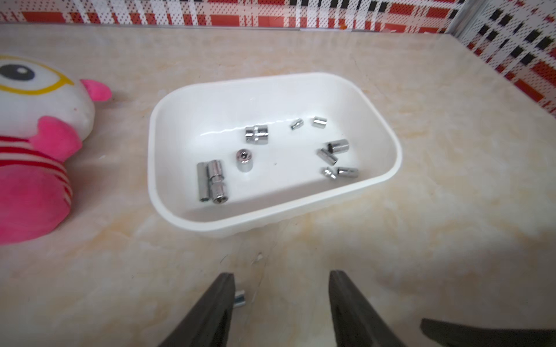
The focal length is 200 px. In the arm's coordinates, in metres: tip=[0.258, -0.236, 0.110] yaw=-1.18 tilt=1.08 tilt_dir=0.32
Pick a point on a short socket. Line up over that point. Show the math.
Short socket: at (244, 156)
Where the gripper would land: (266, 297)
Offset right in the picture ≈ -0.034 m
Offset up in the picture ≈ 0.136 m
Picture right, in the arm's axes = (cos(yaw), sin(yaw)) = (cos(-1.18), sin(-1.18)) = (0.381, -0.925)
Picture up, in the arm's axes = (-sin(yaw), cos(yaw)) = (0.925, 0.381)
Move = offset right × picture right + offset up × picture up = -0.034 × (0.381, -0.925) + 0.136 × (0.925, 0.381) = (0.113, 0.083) m
New position = tip + move = (0.258, -0.236) + (0.113, 0.083) = (0.371, -0.153) m
Distance to move = √(0.113² + 0.083²) = 0.140 m
Lined up before moving (within 0.02 m)? 0.140 ≥ 0.02, so no
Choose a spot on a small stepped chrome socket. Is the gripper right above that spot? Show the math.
Small stepped chrome socket: at (350, 172)
Where the gripper would land: (266, 297)
Offset right in the picture ≈ 0.103 m
Offset up in the picture ≈ 0.129 m
Picture right, in the arm's axes = (cos(yaw), sin(yaw)) = (cos(-1.18), sin(-1.18)) = (0.381, -0.925)
Picture up, in the arm's axes = (-sin(yaw), cos(yaw)) = (0.925, 0.381)
Move = offset right × picture right + offset up × picture up = 0.103 × (0.381, -0.925) + 0.129 × (0.925, 0.381) = (0.159, -0.046) m
New position = tip + move = (0.258, -0.236) + (0.159, -0.046) = (0.417, -0.282) m
Distance to move = √(0.159² + (-0.046)²) = 0.166 m
Lined up (within 0.02 m)? 0.166 ≥ 0.02, so no
